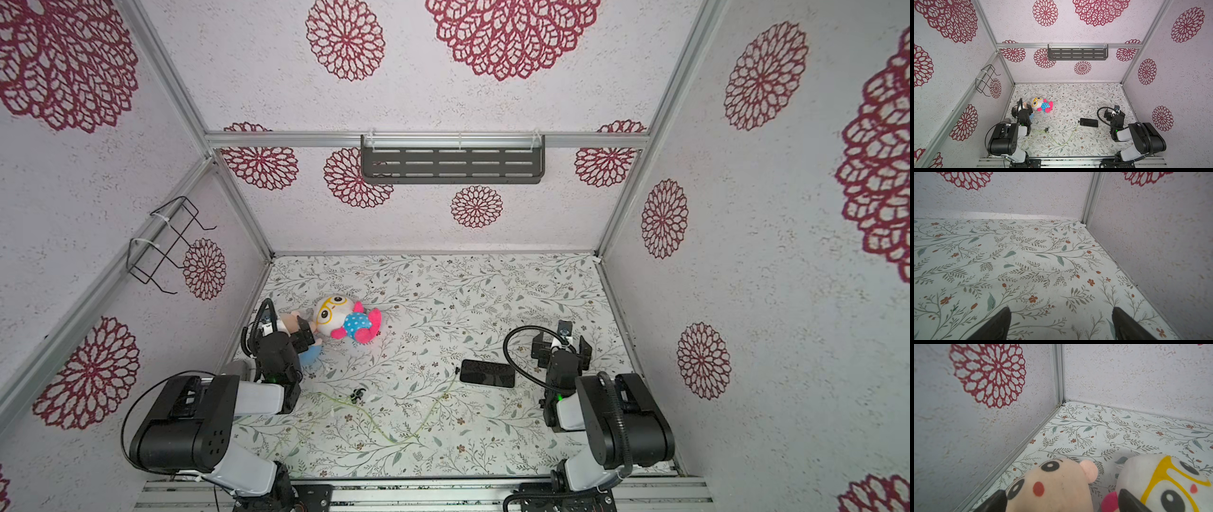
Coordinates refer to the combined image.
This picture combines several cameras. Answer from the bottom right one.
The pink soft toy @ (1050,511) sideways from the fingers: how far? Left by 1.3 cm.
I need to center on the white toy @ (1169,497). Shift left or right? Right.
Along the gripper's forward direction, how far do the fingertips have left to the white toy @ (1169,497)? About 1.1 cm.
